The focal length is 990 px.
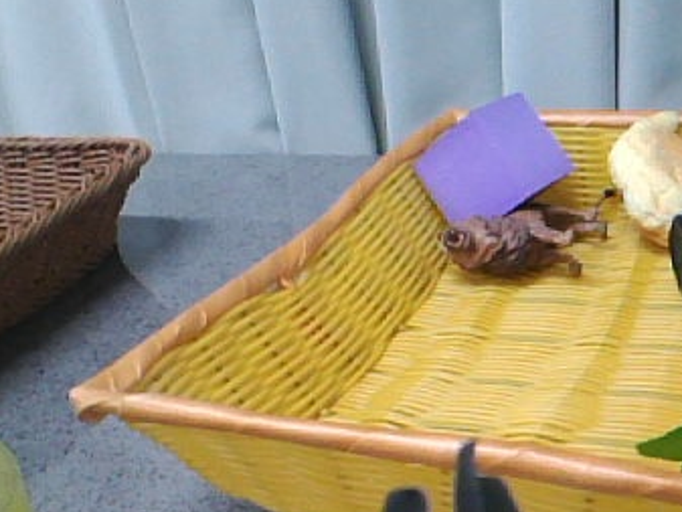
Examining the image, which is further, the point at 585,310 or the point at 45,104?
the point at 45,104

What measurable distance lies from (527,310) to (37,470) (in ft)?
0.839

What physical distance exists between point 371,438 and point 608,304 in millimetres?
247

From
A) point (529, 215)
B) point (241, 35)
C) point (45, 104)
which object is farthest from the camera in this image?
point (45, 104)

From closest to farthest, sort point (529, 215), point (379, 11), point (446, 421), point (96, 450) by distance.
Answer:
1. point (446, 421)
2. point (96, 450)
3. point (529, 215)
4. point (379, 11)

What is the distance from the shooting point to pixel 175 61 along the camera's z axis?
2.804 ft

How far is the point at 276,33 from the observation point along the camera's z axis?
80.3 cm

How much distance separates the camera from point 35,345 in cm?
58.7

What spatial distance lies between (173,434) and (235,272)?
29.5 cm

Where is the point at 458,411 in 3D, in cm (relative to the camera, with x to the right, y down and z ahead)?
(5.3, 7.0, 44.5)

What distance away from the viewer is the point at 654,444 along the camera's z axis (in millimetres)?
344

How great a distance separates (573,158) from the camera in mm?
629

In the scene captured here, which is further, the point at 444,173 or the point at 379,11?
the point at 379,11

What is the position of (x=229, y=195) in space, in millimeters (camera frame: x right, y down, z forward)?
(-85, -47, 782)

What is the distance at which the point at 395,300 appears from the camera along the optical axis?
1.760 feet

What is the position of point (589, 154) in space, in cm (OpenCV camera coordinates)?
(15.8, -6.5, 62.5)

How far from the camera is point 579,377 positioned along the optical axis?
18.14 inches

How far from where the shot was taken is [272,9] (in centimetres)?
79.3

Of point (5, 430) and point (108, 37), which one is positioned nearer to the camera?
point (5, 430)

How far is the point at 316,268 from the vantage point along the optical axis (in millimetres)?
504

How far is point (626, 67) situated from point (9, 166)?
0.446 metres

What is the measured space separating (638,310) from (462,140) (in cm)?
14.6

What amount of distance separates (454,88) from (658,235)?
0.905ft
